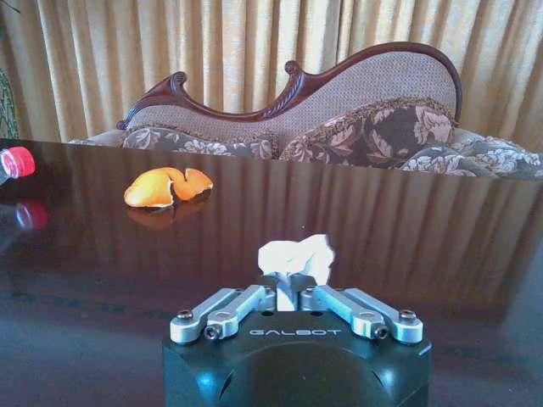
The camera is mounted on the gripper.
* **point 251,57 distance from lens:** 2.07 m.
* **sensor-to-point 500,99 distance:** 2.03 m.
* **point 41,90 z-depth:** 2.25 m.
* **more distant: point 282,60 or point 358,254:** Point 282,60.
